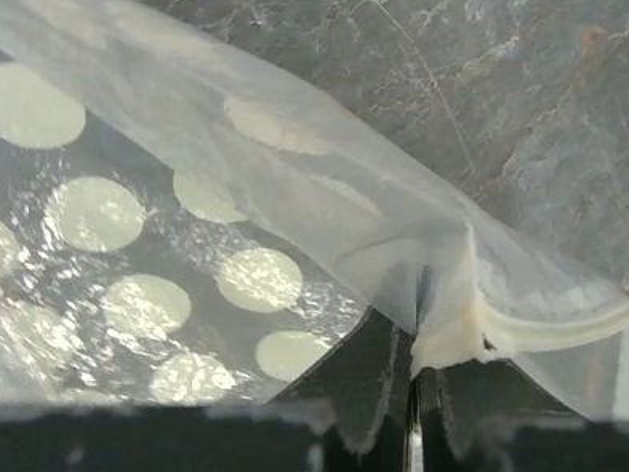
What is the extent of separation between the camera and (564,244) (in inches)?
15.10

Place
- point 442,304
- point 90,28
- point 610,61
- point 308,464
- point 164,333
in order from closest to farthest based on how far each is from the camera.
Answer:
point 308,464, point 442,304, point 90,28, point 164,333, point 610,61

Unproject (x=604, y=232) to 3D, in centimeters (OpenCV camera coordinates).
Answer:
(17.3, -0.1, 39.3)

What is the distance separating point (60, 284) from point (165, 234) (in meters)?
0.045

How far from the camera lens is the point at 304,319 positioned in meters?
0.333

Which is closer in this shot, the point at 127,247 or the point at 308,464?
the point at 308,464

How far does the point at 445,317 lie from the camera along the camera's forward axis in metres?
0.110

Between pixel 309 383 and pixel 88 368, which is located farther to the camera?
pixel 88 368

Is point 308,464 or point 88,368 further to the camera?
point 88,368

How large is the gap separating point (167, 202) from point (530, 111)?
200 mm

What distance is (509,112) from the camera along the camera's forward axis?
1.206 ft

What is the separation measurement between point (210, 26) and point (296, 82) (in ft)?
0.149

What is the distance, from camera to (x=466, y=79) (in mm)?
358

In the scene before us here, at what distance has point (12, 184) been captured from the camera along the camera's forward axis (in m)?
0.294

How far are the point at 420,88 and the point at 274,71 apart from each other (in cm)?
7.7

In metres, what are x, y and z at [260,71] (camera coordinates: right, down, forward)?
(-0.024, -0.075, 0.319)

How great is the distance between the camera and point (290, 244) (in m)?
0.327

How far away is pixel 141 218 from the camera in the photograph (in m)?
0.310

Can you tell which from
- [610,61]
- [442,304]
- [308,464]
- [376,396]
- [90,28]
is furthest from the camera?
[610,61]

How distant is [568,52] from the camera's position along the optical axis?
37.6cm

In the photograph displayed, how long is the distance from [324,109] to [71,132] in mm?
107

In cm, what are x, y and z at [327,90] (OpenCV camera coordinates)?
(0.7, -7.1, 33.5)
